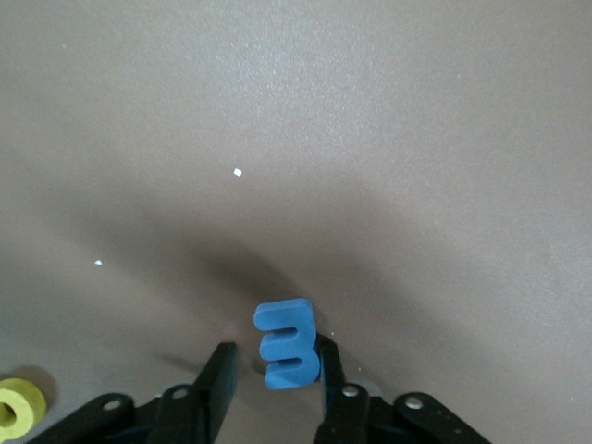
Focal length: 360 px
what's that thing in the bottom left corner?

it's a yellow rounded piece with a hole in it, partly cut off by the edge of the photo.

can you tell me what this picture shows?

a black two-fingered gripper over a plain greyish surface, with a blue letter- or number-shaped piece at its fingertips, a yellow rounded piece off to the side and a few tiny white specks.

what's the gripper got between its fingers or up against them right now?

a blue piece shaped like an m, a 3 or an e is at its fingertips.

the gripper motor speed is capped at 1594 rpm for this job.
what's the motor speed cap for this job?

1594 rpm

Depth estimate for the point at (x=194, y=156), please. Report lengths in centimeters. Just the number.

14.0

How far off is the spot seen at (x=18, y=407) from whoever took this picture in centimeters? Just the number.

15.3

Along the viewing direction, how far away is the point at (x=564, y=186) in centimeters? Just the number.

14.5

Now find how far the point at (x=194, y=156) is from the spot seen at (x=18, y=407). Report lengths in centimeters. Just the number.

13.3

